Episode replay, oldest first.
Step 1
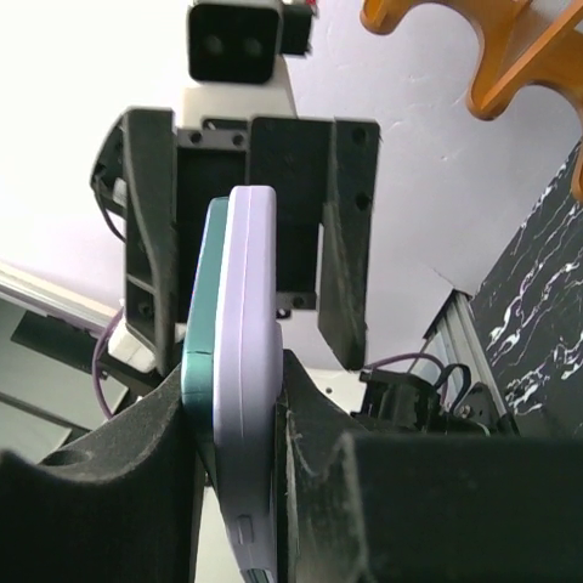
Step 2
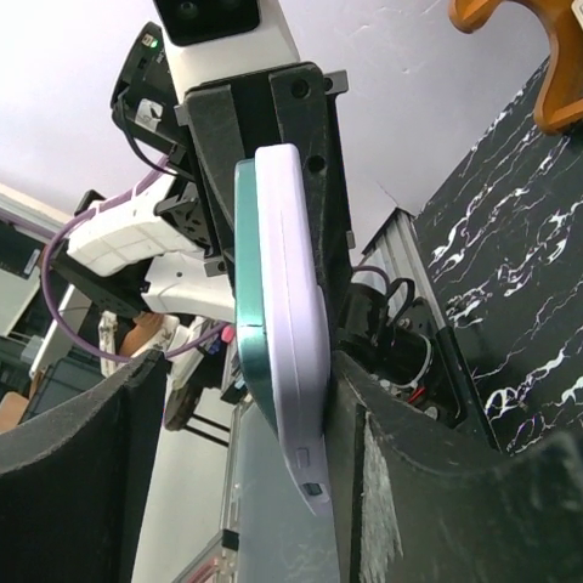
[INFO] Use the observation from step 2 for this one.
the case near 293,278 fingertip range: 0.036 m
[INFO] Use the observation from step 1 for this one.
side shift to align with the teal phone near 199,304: left 0.007 m
